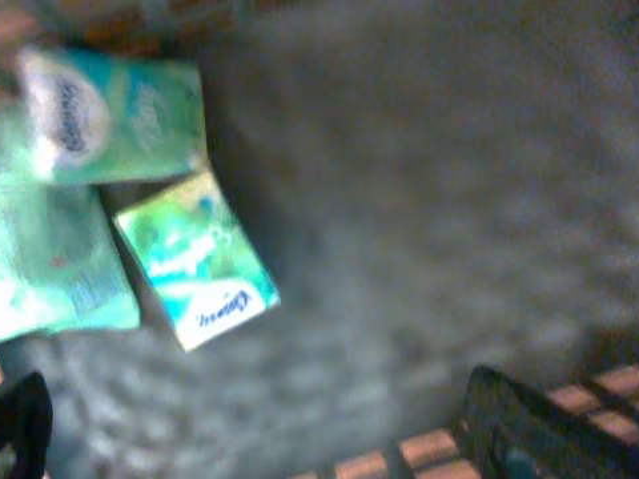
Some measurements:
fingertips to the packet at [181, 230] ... 4.8 inches
